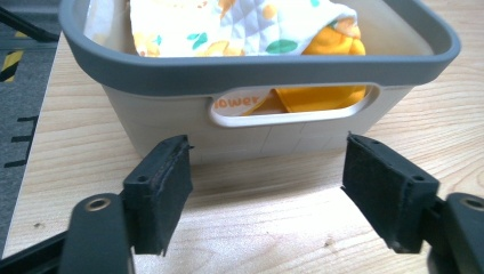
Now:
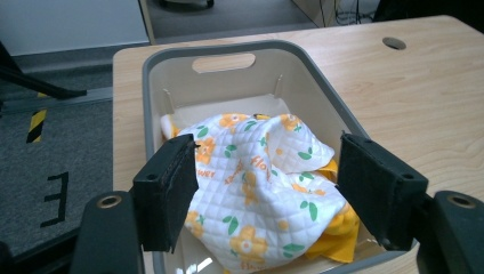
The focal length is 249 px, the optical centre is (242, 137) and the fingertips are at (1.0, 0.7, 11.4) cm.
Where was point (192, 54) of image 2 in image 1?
out of view
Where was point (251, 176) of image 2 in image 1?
out of view
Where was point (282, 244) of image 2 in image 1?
[264, 45]
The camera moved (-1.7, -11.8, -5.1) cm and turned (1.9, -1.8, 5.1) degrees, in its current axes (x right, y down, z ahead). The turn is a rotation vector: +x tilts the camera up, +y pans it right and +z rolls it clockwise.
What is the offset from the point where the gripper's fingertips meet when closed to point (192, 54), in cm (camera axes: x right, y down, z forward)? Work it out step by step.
In image 1: out of view, so can't triangulate
Depth by eye ≈ 30.0 cm
Right of the camera = (x − centre x) × depth ÷ focal length = (192 − 242) × 30.0 ÷ 249 = -6.0 cm
Down from the camera = (y − centre y) × depth ÷ focal length = (54 − 137) × 30.0 ÷ 249 = -10.0 cm
From the fingertips = (right, down, depth) − fingertips = (-6.0, -10.0, 30.0) − (1.0, 0.7, 11.4) = (-7.0, -10.7, 18.6) cm
Between the fingers? no
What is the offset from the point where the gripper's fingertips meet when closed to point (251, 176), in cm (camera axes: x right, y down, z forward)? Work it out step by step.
In image 1: out of view, so can't triangulate
Depth by eye ≈ 18.7 cm
Right of the camera = (x − centre x) × depth ÷ focal length = (251 − 242) × 18.7 ÷ 249 = 0.7 cm
Down from the camera = (y − centre y) × depth ÷ focal length = (176 − 137) × 18.7 ÷ 249 = 2.9 cm
From the fingertips = (right, down, depth) − fingertips = (0.7, 2.9, 18.7) − (1.0, 0.7, 11.4) = (-0.3, 2.2, 7.3) cm
Between the fingers? no
